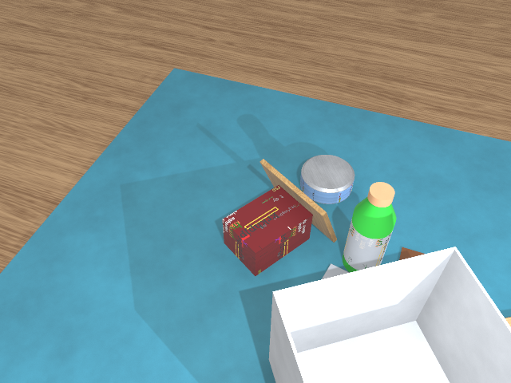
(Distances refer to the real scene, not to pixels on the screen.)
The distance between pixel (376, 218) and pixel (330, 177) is 0.177 meters.
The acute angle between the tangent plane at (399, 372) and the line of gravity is 90°.
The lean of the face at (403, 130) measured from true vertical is 90°.
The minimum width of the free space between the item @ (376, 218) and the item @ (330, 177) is 0.081 meters.
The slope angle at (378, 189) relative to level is 0°.
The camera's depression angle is 48°.
